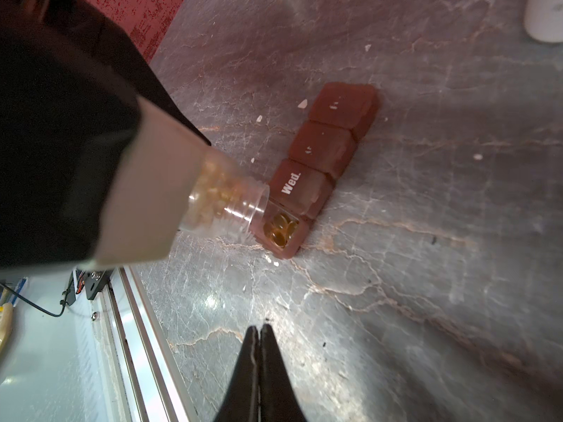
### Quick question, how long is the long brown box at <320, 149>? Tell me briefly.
Around 114 mm long.

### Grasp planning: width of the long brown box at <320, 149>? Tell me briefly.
37 mm, roughly.

